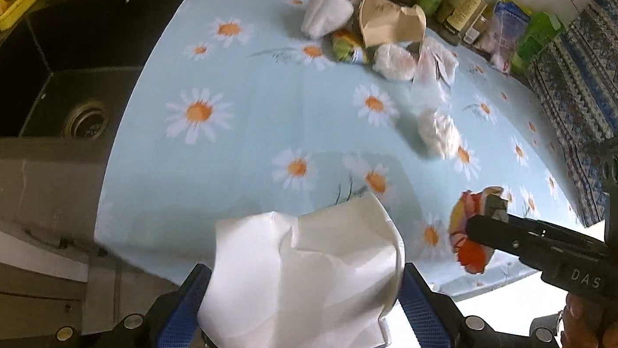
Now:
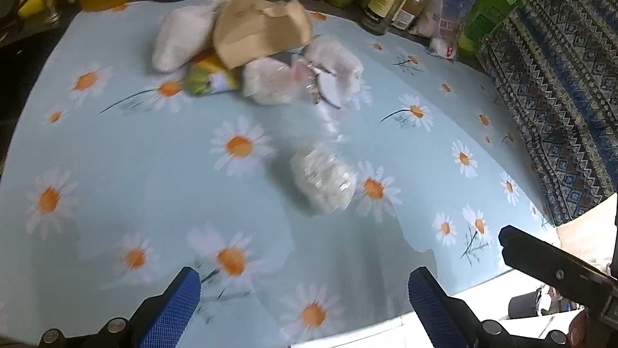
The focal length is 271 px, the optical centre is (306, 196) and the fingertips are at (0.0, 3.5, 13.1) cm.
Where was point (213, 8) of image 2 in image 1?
out of view
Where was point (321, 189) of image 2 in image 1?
[441, 139]
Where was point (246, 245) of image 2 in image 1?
[386, 173]
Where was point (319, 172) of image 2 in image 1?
[440, 126]
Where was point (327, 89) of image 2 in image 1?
[443, 73]
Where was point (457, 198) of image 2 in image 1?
[516, 178]
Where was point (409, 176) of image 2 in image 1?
[483, 153]
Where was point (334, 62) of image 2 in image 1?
[442, 56]
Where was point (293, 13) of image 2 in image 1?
[419, 15]
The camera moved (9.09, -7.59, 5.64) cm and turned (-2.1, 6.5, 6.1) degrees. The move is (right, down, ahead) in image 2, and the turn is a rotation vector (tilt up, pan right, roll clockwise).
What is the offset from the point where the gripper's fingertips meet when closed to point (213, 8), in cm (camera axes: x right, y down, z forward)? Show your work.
Same point in image 1: out of view, so can't triangulate
Depth: about 21.3 cm
Right of the camera: about -9.4 cm
Down from the camera: about -19.1 cm
From the fingertips = (right, down, depth) - fingertips = (-9.4, -19.1, 21.3) - (0.0, 3.5, 13.1) = (-9.4, -22.6, 8.2) cm
Between the fingers? no
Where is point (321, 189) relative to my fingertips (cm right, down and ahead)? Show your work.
Same point in image 1: (441, 139)
Lens distortion: too large to triangulate
Depth: about 20.5 cm
Right of the camera = (x - centre x) * depth / focal length = (321 - 306) * 20.5 / 271 = 1.1 cm
Down from the camera = (y - centre y) * depth / focal length = (189 - 196) * 20.5 / 271 = -0.5 cm
From the fingertips = (right, down, depth) - fingertips = (1.1, -0.5, 20.5) - (0.0, 3.5, 13.1) = (1.1, -4.0, 7.4) cm
Between the fingers? no
